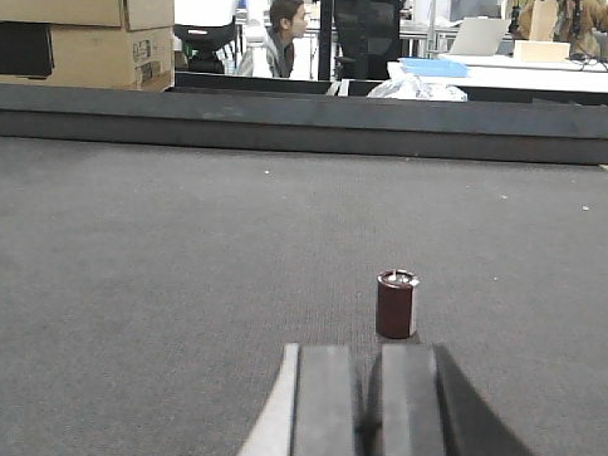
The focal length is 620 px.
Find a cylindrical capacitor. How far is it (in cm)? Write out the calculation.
Location: (397, 304)
Edges: (377, 303), (412, 304)
Size in the image = √((412 − 377)² + (304 − 303)²) = 35 px
Actual size ≈ 2.5 cm
Distance from the camera = focal length × actual size / size in the image = 620 × 2.5 / 35 = 44.3 cm
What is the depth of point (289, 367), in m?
0.103
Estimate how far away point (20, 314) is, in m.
0.467
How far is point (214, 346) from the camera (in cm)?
43.3
